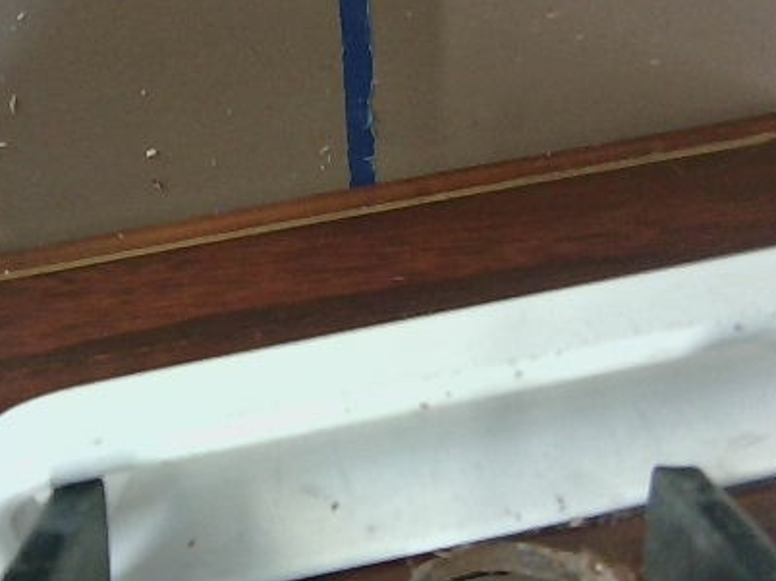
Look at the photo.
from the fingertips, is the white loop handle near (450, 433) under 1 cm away No.
